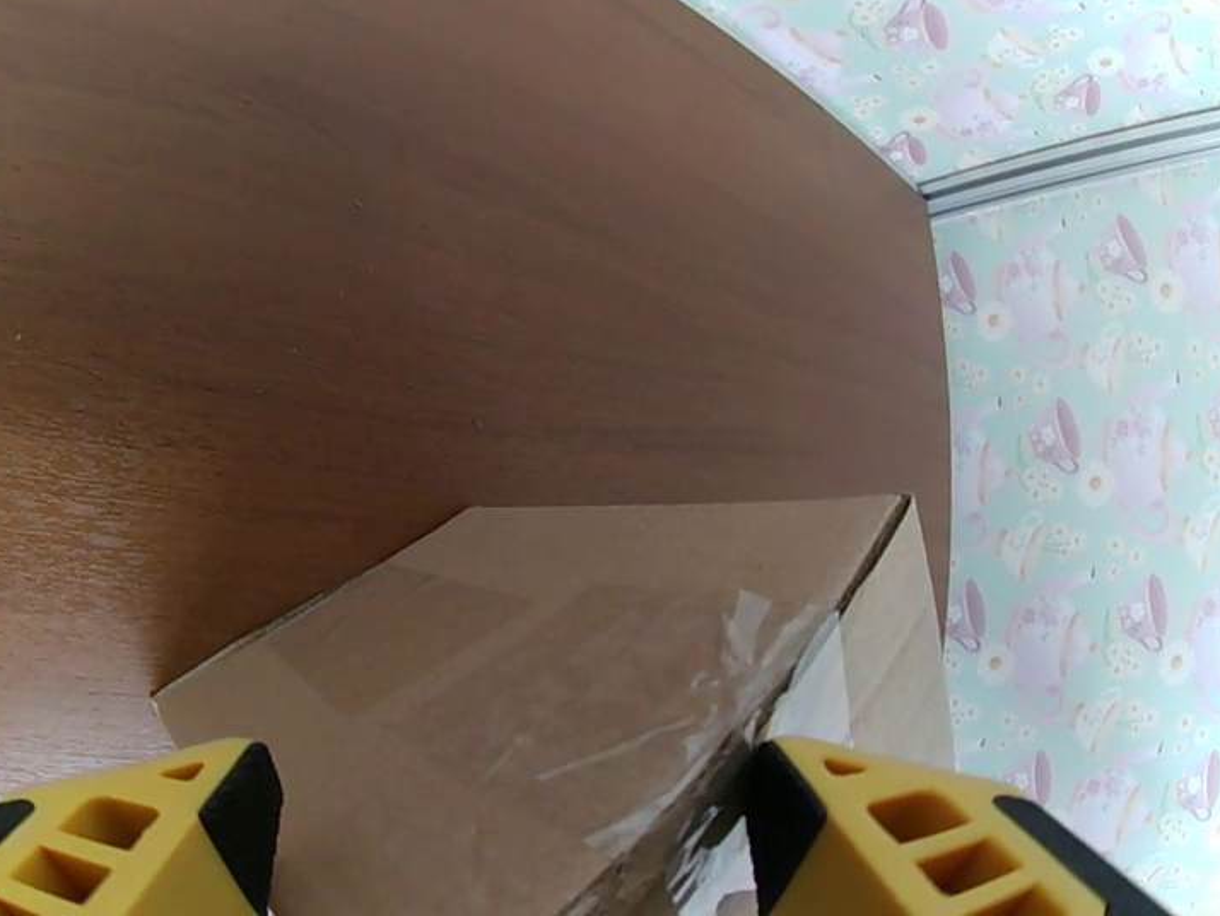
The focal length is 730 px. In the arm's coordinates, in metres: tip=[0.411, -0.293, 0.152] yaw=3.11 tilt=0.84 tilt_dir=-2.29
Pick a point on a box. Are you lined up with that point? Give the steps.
Box: pixel (508, 727)
Spot straight below the gripper: (535, 766)
Error right in the picture: about 0.007 m (measured parallel to the ground, though from here the point appears left of the landing spot)
Error up in the picture: about 0.001 m
Picture right, in the arm's axes = (cos(yaw), sin(yaw)) = (cos(3.11), sin(3.11)) = (-1.000, 0.032)
Picture up, in the arm's axes = (-sin(yaw), cos(yaw)) = (-0.032, -1.000)
Move = error right * picture right + error up * picture up = 0.007 * (-1.000, 0.032) + 0.001 * (-0.032, -1.000) = (-0.007, -0.001) m
Goal = tip + move = (0.411, -0.293) + (-0.007, -0.001) = (0.404, -0.294) m
Length of the move = sqrt((-0.007)^2 + (-0.001)^2) = 0.007 m
Lined up (within 0.02 m)? 0.007 < 0.02, so yes
